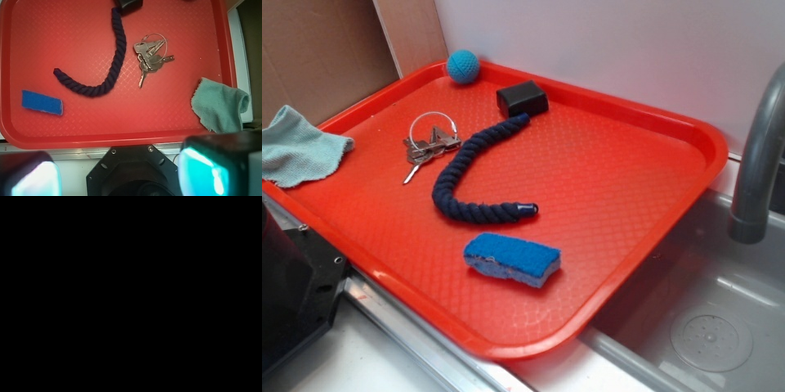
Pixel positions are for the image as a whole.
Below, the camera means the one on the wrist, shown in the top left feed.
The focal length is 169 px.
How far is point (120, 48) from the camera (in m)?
0.295
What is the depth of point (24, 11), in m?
0.303
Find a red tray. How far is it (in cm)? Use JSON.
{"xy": [58, 39], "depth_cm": 30.2}
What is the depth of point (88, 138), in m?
0.283
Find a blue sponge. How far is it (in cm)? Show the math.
Pixel: (42, 103)
Edge pixels: (21, 98), (63, 107)
Apparent size = sqrt((63 - 21)**2 + (107 - 98)**2) = 43 px
Actual size ~ 7.2 cm
Distance = focal length * actual size / apparent size = 169 * 7.2 / 43 = 28.3 cm
